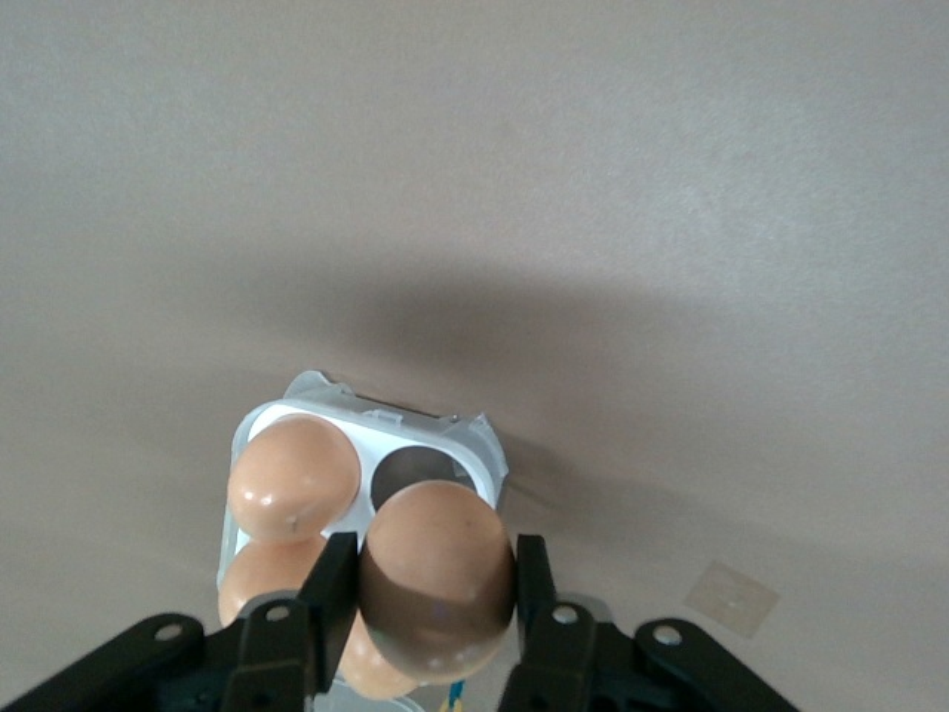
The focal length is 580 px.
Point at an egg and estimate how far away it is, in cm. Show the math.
Location: (436, 556)
Edges: (436, 481), (436, 683)
Size in the image = 683 - 481 = 202 px
Real size ~ 4.9 cm
Distance = focal length * real size / size in the image = 580 * 4.9 / 202 = 14.1 cm
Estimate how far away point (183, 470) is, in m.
0.264
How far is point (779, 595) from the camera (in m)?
0.221
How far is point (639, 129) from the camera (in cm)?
20.3
